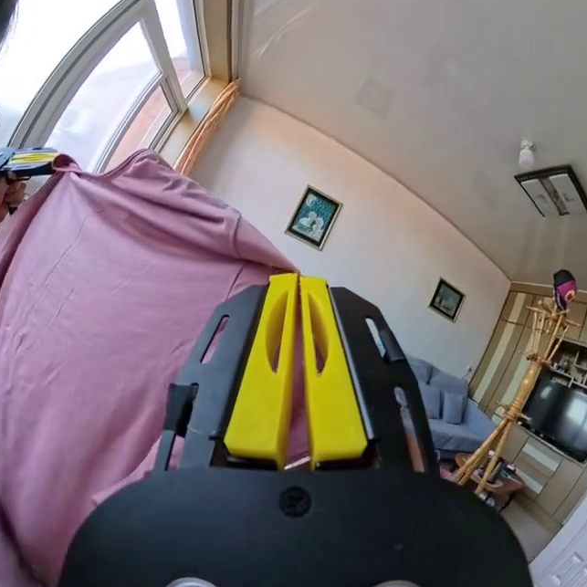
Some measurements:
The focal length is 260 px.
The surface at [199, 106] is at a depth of 7.3 feet.
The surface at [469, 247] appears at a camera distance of 10.8 feet.
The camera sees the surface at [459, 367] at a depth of 11.1 feet.
